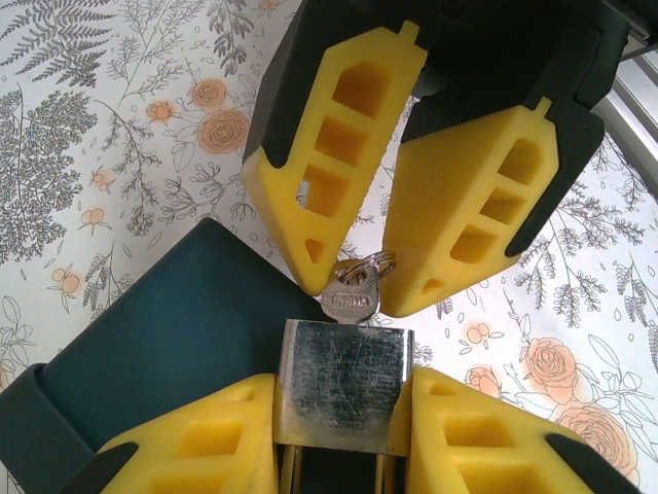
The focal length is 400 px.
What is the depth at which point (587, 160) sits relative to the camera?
9.9cm

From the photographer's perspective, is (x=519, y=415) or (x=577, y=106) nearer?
(x=519, y=415)

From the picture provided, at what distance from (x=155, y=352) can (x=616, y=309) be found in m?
0.241

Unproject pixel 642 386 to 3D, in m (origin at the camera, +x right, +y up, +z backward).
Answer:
(0.163, -0.073, -0.209)

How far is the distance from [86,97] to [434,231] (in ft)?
1.053

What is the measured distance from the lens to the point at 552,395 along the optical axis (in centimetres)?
20.9

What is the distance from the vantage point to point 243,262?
11.2cm

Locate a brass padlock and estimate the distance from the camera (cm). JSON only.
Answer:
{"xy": [343, 380], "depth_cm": 8.3}

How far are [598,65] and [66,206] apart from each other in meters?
0.302

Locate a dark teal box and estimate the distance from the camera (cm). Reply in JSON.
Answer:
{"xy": [175, 340], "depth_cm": 10.4}

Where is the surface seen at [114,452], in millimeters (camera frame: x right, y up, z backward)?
(-34, -32, -61)

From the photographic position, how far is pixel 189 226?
0.260 m

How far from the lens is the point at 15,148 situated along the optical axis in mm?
293

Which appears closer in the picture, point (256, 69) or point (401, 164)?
point (401, 164)

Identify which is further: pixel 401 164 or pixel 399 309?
pixel 401 164

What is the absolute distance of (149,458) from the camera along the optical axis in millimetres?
60

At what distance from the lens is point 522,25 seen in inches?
3.65

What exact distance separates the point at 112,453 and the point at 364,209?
0.698ft

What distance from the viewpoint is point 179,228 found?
0.851ft
